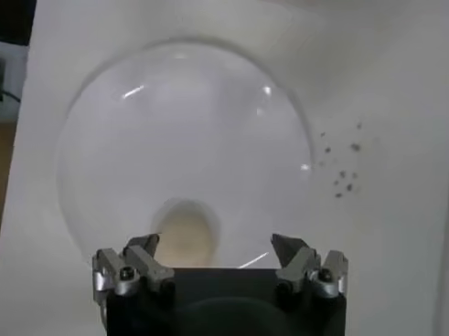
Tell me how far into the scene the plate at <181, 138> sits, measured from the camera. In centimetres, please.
38.0 centimetres
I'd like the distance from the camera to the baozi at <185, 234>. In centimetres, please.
37.8 centimetres
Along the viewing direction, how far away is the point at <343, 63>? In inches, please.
16.3 inches
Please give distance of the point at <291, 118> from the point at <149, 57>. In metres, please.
0.190 metres
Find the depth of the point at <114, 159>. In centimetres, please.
36.5 centimetres
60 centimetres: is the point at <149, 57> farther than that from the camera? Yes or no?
no
